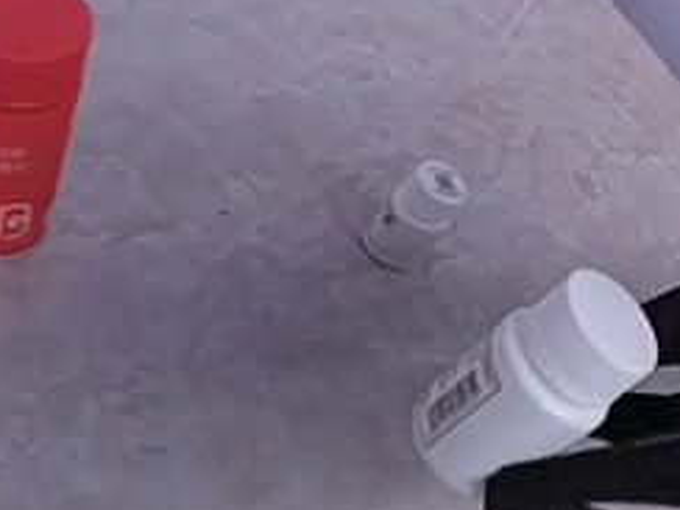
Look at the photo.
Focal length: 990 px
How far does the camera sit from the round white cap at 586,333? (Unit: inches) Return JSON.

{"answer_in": 8.3}

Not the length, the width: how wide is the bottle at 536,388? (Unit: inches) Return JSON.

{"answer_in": 1.2}

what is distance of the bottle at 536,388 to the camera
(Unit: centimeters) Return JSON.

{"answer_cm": 21.6}

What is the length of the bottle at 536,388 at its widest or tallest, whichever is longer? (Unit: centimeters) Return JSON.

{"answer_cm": 6.4}

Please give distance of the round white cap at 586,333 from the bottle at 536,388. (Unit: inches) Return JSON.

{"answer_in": 0.7}

